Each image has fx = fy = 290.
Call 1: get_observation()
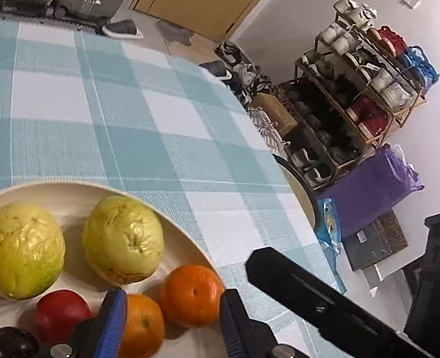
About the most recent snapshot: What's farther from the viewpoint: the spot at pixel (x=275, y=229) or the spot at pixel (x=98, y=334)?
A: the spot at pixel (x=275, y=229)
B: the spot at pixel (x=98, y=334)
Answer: A
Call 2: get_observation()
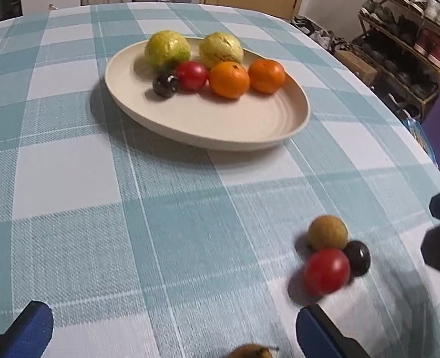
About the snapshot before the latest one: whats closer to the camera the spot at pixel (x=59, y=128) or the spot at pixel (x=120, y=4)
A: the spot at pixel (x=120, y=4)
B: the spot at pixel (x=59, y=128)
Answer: B
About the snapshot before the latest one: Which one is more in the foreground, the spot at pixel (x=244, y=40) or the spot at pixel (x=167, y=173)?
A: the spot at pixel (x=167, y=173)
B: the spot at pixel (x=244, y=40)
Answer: A
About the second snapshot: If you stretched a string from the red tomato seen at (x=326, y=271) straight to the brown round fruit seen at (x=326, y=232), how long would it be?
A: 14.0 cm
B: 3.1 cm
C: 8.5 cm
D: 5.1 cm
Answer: B
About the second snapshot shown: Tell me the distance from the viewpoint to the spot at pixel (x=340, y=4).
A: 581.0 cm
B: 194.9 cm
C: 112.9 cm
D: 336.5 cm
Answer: B
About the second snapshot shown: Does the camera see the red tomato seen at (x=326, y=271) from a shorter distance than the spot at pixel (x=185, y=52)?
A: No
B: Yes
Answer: B
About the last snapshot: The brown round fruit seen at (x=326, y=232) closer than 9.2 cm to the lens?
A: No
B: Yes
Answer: A
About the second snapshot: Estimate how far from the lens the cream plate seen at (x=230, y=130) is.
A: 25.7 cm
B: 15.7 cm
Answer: A
